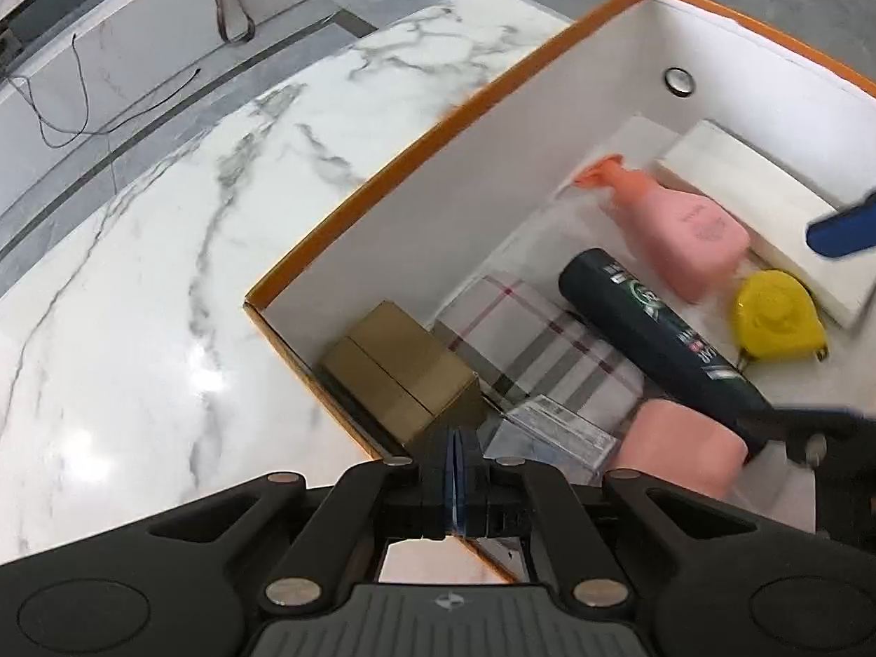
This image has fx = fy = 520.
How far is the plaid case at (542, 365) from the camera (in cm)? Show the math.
Real size ≈ 11.0 cm
Edge pixels: (455, 298), (619, 425)
Apparent size = √((619 - 455)² + (425 - 298)²) = 207 px
Distance from the camera = focal length · real size / apparent size = 520 · 11.0 / 207 = 27.6 cm
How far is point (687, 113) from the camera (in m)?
0.315
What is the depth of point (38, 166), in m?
1.226
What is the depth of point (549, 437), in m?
0.204
